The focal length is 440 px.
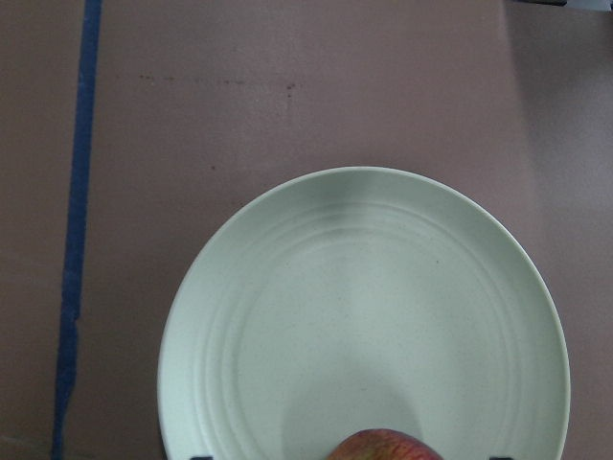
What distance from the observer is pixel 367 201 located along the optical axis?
0.272 meters

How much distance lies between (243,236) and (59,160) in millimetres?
121

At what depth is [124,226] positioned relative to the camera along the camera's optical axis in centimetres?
26.2

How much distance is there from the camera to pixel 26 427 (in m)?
0.233

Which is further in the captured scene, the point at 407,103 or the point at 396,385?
the point at 407,103

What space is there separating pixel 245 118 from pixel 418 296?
6.22 inches

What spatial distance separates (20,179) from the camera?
25.7 centimetres

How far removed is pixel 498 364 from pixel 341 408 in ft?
0.327

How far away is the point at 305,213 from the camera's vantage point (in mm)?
263

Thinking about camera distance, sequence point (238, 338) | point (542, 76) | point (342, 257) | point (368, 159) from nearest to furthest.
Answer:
point (238, 338) < point (342, 257) < point (368, 159) < point (542, 76)

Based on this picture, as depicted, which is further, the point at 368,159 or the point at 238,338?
the point at 368,159

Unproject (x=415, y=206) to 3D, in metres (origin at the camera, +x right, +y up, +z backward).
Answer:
(0.067, 0.014, -0.274)

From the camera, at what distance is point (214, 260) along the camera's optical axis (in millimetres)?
239

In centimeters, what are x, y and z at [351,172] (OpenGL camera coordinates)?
(2.5, 3.3, -25.9)

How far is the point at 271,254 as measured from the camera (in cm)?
26.0

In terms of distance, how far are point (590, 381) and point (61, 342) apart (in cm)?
32.9

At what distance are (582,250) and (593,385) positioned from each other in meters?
0.090

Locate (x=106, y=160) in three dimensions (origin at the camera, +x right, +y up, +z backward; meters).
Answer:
(-0.121, 0.041, -0.268)

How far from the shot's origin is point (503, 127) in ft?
1.045

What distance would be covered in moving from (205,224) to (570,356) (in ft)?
0.830

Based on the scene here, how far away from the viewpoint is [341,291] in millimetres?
268

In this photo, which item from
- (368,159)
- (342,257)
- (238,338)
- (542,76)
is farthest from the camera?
(542,76)
